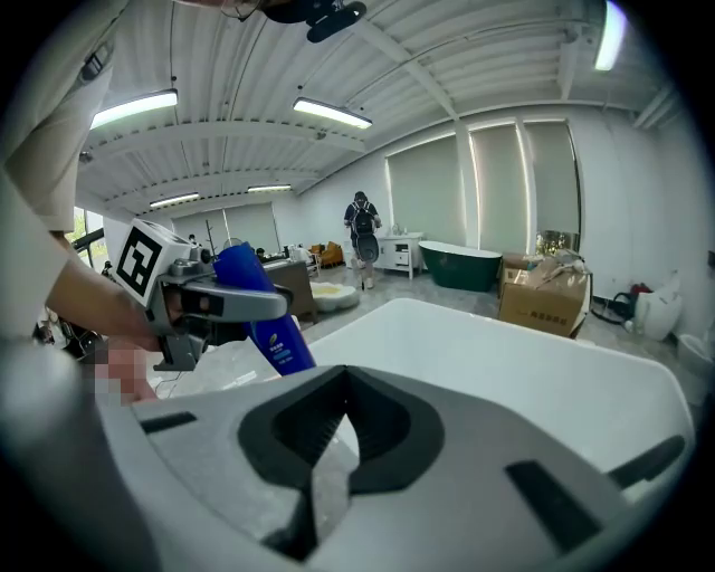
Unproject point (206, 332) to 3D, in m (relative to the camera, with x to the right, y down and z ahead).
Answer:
(-0.182, 0.059, 0.172)

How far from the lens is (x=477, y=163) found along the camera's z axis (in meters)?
2.088

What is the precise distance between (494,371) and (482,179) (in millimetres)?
3072

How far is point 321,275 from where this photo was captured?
14.333ft

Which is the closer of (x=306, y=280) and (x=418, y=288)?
(x=306, y=280)

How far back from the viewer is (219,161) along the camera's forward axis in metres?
2.422

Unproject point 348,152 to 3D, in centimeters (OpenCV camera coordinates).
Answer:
(-5.6, -321.5, 348.0)

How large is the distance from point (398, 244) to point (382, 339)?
2609mm

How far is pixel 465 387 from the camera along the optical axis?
740 mm

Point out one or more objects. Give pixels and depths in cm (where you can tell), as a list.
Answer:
- bathtub [503, 359]
- bottle [284, 344]: 19.2 cm

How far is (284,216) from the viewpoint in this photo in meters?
5.727

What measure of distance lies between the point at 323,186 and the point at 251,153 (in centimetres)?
254.0

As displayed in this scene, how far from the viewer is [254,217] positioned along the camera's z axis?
524.0 centimetres

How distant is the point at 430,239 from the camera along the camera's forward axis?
3.184 metres

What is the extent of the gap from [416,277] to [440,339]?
2.529 metres

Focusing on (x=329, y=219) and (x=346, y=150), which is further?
(x=329, y=219)

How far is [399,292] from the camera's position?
8.742ft

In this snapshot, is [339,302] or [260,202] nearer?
[339,302]
